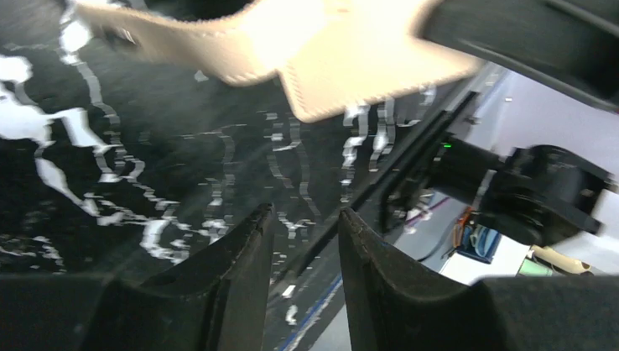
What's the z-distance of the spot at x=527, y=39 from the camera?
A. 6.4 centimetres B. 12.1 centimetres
B
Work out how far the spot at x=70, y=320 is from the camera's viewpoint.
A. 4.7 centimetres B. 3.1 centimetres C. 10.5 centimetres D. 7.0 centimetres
B
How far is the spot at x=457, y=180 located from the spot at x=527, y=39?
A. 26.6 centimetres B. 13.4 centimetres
A
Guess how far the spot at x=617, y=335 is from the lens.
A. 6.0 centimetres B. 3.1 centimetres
B
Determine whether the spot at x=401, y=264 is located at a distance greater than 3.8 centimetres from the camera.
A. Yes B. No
A
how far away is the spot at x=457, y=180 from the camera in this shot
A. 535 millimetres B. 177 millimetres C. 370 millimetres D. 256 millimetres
C
